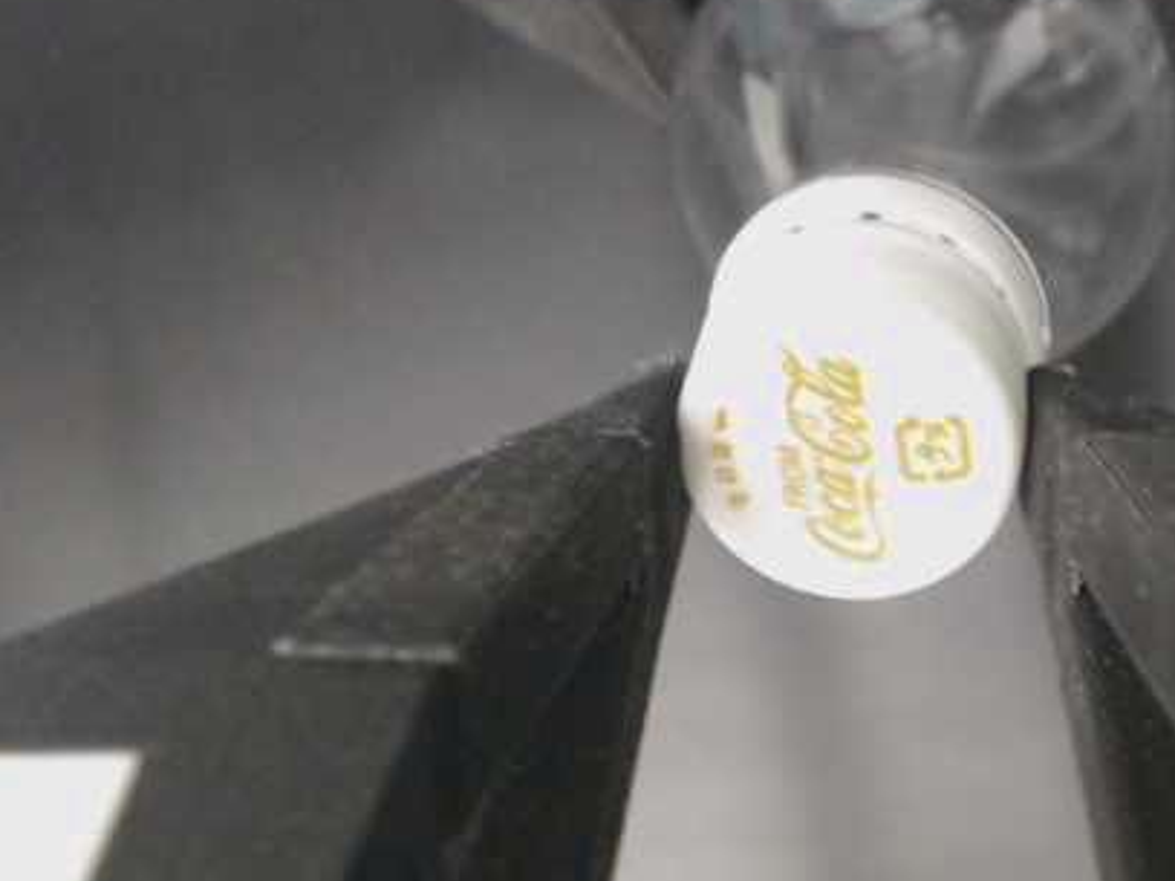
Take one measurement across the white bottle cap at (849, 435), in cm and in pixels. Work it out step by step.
True size ≈ 4.0 cm
Endpoints: (815, 594), (907, 176)
Size in pixels = sqrt((907 - 815)^2 + (594 - 176)^2) = 428 px
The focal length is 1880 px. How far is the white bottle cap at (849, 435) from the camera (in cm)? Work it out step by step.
Depth = focal length * true size / size in pixels = 1880 * 4.0 / 428 = 17.6 cm
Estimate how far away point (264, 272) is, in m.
0.396
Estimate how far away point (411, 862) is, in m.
0.094
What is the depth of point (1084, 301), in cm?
22.7
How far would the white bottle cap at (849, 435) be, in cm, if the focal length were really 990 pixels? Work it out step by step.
Depth = focal length * true size / size in pixels = 990 * 4.0 / 428 = 9.3 cm
